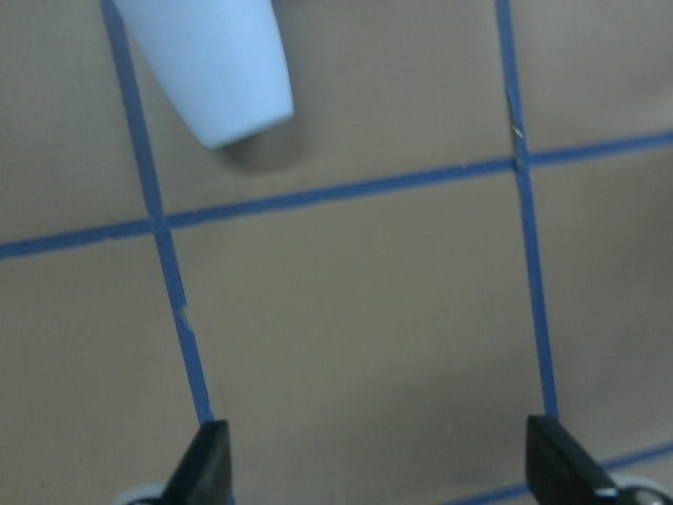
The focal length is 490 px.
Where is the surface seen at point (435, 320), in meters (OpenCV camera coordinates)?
(0.067, 0.045, 0.332)

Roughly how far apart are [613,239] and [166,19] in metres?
0.32

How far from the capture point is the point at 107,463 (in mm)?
311

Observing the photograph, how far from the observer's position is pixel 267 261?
31.1cm

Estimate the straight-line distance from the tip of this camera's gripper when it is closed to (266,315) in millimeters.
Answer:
166

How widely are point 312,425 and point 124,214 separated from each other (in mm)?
182

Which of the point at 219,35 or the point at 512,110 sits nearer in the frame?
the point at 219,35

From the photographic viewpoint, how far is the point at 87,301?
11.70 inches

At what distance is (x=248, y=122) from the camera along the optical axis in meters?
0.26

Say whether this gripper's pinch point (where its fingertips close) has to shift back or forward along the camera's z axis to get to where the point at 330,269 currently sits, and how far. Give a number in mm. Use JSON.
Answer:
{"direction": "forward", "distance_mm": 157}

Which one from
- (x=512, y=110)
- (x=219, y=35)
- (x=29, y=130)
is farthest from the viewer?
(x=512, y=110)

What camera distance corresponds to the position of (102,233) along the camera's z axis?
294 millimetres

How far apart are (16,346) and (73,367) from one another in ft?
0.11

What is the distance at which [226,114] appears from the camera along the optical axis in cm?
26.0

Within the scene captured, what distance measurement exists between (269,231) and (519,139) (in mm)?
176

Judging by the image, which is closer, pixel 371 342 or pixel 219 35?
pixel 219 35

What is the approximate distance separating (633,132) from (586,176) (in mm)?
46

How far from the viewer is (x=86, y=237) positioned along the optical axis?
0.29 meters

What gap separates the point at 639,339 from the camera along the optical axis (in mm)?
358

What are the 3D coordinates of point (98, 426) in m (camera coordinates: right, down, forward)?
(-0.151, 0.109, 0.307)

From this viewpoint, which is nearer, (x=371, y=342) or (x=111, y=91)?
(x=111, y=91)

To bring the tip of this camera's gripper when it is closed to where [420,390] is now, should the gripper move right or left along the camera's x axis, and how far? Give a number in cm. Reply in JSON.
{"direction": "right", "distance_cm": 4.4}

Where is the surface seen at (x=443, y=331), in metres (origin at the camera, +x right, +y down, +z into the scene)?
(0.072, 0.053, 0.334)

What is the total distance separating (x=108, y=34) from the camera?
0.28 metres

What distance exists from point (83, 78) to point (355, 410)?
26.7 centimetres

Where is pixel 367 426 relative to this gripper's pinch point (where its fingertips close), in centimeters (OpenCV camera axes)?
(0.8, 6.0, 17.4)

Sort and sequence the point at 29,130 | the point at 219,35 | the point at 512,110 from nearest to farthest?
the point at 219,35 < the point at 29,130 < the point at 512,110
